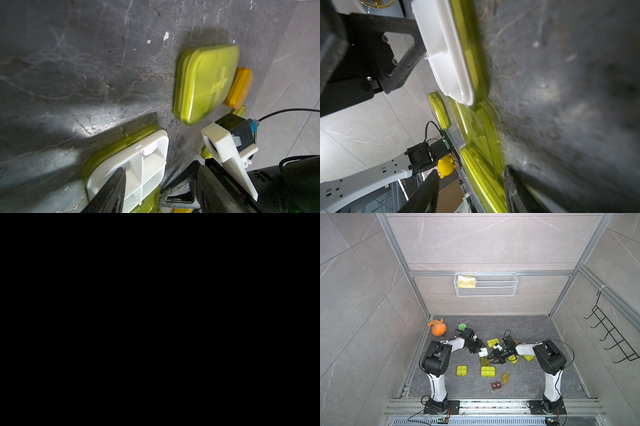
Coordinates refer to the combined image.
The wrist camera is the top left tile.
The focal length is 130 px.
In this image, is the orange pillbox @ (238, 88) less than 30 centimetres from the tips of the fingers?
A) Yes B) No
A
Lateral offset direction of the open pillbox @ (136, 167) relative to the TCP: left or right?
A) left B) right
A
